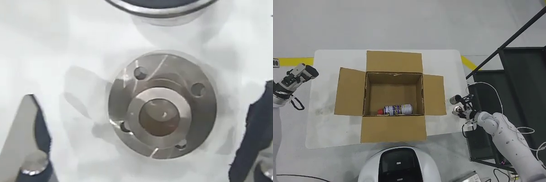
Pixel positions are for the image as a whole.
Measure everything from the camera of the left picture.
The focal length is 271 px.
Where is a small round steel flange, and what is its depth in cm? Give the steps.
Location: (162, 113)
Edge pixels: (108, 105), (216, 105)
Apparent size = 216 - 108 = 108 px
True size: about 5.5 cm
Depth = focal length * true size / apparent size = 271 * 5.5 / 108 = 13.8 cm
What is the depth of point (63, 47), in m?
0.15
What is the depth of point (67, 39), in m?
0.15
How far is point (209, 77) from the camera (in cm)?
14.2
